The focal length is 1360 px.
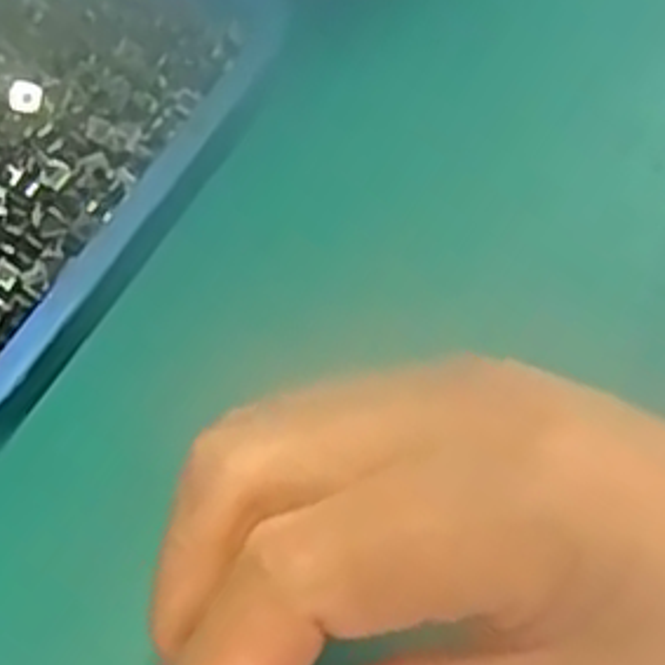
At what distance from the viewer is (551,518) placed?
0.663 feet

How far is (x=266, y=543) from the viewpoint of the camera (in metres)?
0.200

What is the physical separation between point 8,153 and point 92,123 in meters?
0.023

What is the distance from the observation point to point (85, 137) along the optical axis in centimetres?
32.9

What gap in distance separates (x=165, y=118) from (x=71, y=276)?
4.8 cm

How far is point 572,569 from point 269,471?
4.7 centimetres

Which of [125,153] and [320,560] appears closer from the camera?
[320,560]

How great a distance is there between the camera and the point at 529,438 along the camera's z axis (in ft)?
0.683

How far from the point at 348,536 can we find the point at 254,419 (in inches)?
1.10

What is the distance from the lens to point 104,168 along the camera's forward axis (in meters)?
0.329

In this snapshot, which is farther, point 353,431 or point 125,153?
point 125,153

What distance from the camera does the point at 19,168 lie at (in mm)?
321

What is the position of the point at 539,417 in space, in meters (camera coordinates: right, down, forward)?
(0.031, 0.013, 0.212)

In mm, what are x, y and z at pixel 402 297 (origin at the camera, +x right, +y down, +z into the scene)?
(19, -10, 385)

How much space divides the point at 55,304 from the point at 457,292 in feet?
0.386

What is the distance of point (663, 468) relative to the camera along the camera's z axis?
215 mm

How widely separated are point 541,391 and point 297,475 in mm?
41

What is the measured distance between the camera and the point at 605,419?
0.217 meters

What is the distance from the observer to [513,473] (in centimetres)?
20.4

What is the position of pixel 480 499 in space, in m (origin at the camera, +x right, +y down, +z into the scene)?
(0.021, 0.024, 0.201)
